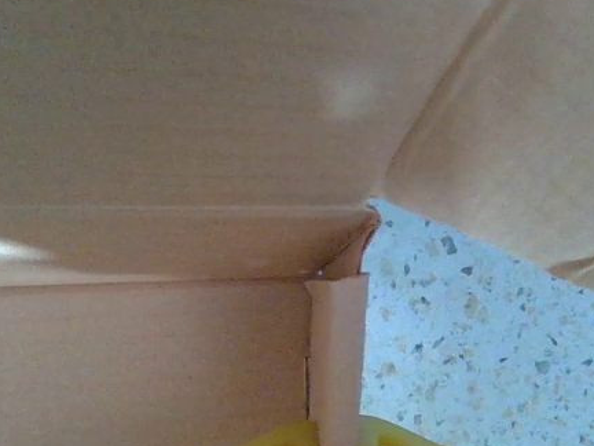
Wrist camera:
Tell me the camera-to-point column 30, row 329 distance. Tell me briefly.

Roughly 101 mm from the viewpoint.

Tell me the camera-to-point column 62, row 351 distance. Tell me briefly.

Roughly 102 mm from the viewpoint.

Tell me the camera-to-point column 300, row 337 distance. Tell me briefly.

Roughly 113 mm from the viewpoint.

